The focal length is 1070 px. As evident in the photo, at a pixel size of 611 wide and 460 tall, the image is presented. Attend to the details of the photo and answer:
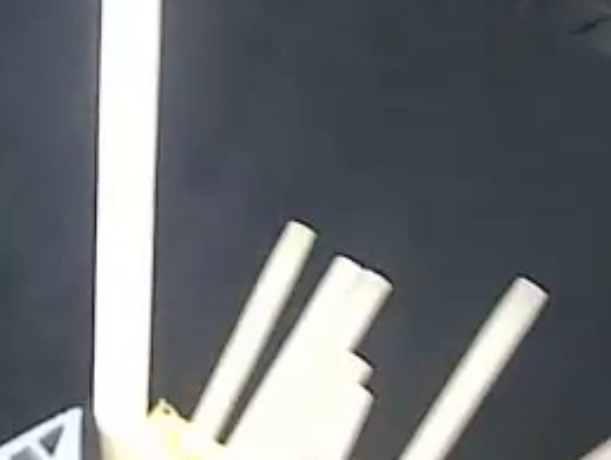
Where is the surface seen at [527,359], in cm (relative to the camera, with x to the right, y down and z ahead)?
(8.2, 4.9, 41.4)

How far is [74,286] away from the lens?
37.4 cm

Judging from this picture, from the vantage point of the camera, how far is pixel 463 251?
1.386 ft

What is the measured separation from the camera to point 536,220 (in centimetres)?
43.6

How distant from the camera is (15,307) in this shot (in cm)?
36.5

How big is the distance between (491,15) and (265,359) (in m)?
0.180

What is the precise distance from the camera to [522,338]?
417 mm

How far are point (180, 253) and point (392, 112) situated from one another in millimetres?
106

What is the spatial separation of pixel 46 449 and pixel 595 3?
49.78 inches

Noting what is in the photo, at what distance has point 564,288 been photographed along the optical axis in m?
0.429

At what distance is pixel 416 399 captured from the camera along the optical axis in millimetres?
396

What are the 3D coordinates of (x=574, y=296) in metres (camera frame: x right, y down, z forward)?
(0.102, 0.026, 0.429)

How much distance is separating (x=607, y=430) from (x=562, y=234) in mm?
77

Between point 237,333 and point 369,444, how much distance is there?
6.1cm

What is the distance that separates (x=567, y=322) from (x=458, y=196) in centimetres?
6.2

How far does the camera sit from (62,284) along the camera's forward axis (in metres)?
0.373

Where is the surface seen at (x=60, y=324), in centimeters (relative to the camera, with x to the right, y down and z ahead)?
(-8.6, 3.3, 36.8)

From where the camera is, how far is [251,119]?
41.7cm
